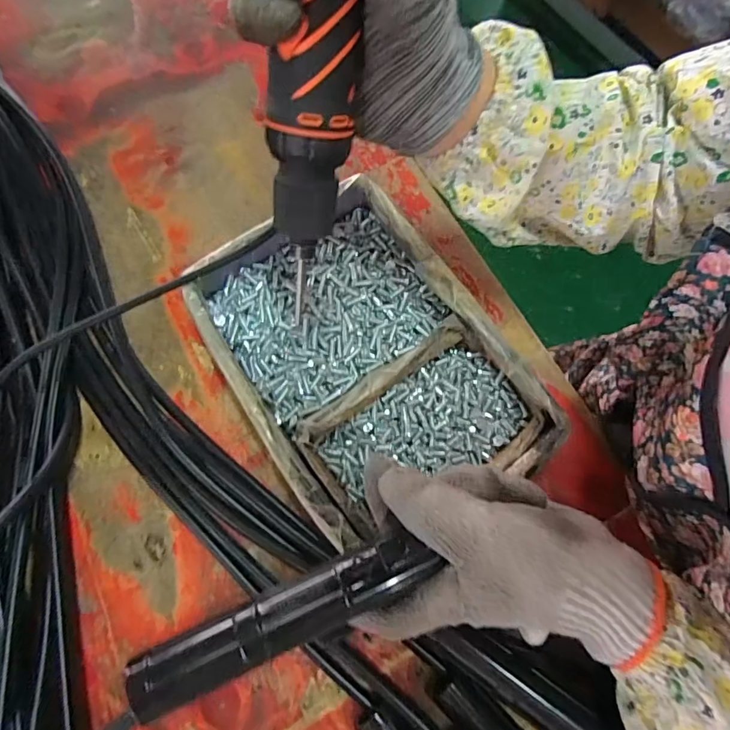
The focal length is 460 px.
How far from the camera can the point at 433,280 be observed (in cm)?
35.0

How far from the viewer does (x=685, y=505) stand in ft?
0.800

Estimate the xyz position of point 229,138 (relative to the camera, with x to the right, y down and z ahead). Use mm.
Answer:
(-132, -220, 451)

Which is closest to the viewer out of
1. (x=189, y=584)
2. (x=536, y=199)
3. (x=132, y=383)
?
(x=536, y=199)

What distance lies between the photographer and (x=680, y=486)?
9.27 inches

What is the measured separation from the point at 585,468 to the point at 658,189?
196 millimetres

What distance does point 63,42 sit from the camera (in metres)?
0.495

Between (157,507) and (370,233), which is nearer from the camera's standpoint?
(157,507)

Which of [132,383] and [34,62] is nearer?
[132,383]

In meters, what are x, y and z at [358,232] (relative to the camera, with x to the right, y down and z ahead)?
(-0.005, -0.108, 0.381)

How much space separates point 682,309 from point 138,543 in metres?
0.381

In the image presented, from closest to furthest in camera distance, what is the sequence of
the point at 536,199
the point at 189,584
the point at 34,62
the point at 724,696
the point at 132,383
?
the point at 724,696 < the point at 536,199 < the point at 189,584 < the point at 132,383 < the point at 34,62

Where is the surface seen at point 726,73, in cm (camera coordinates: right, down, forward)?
(18.5, -14.9, 23.7)

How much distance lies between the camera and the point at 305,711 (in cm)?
30.2

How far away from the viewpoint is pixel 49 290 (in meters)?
0.381

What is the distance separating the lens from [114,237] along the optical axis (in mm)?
415

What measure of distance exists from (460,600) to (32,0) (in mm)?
718

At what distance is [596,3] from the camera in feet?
4.822

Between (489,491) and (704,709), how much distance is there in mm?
124

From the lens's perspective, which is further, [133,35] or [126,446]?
[133,35]

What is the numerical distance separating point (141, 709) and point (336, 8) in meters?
0.303

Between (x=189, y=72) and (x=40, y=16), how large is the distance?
18.3cm

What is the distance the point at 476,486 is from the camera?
246 mm
